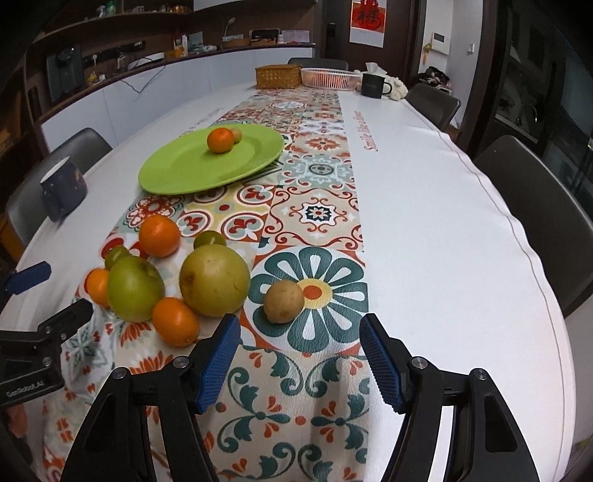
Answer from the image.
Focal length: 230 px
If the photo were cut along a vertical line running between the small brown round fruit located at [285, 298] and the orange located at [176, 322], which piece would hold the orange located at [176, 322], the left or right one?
left
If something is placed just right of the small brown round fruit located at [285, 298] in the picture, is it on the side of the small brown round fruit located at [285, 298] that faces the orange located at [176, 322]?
no
